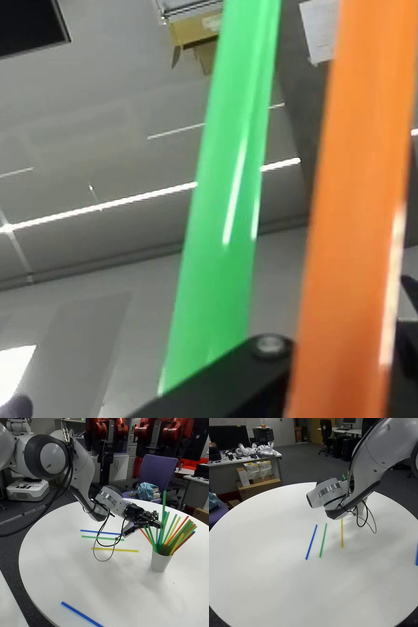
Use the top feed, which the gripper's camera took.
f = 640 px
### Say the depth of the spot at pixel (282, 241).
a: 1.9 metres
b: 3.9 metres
b

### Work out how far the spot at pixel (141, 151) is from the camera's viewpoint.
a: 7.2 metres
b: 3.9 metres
b

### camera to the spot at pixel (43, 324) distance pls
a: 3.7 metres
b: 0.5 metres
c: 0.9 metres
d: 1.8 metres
a

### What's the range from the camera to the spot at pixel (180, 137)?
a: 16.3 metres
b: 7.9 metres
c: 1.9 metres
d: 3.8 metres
d

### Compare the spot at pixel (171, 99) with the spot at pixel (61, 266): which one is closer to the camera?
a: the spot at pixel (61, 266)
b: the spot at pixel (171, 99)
b

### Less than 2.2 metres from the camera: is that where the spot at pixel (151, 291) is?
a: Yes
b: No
b

